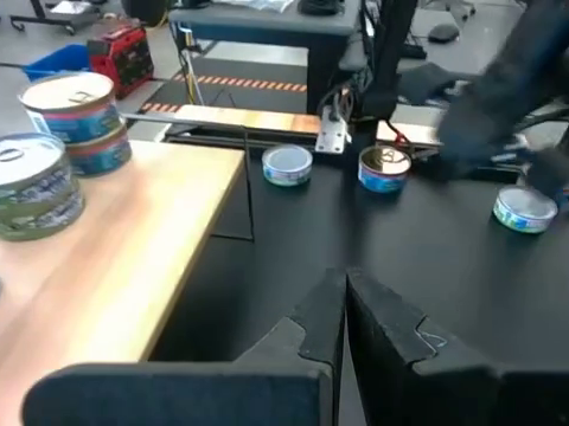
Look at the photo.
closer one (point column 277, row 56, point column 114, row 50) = point column 114, row 50
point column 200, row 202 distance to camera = 40 cm
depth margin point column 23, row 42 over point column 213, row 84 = 65 cm
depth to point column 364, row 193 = 65 cm
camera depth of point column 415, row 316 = 7 cm
